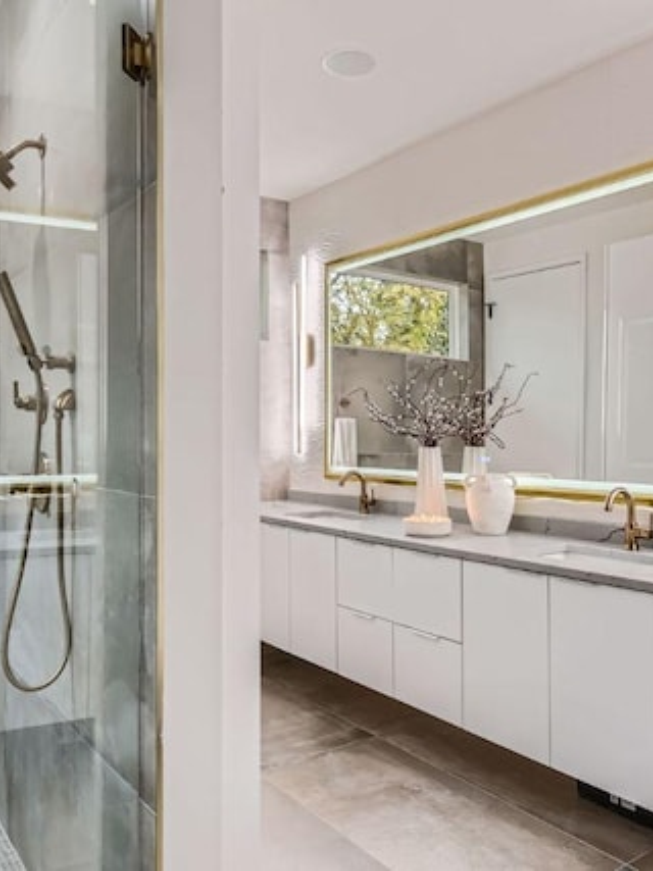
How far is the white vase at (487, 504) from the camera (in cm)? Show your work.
Opposite edges: (490, 472), (490, 535)
Physical span ≈ 26.3 cm
Apparent span = 535 − 472 = 63 px
Focal length ≈ 750 px
Distance = focal length × physical span ÷ apparent span = 750 × 26.3 ÷ 63 = 313.1 cm
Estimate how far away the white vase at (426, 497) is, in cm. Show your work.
Opposite edges: (422, 445), (430, 537)
Physical span ≈ 40.1 cm
Apparent span = √((430 − 422)² + (537 − 445)²) = 92 px
Distance = focal length × physical span ÷ apparent span = 750 × 40.1 ÷ 92 = 326.9 cm
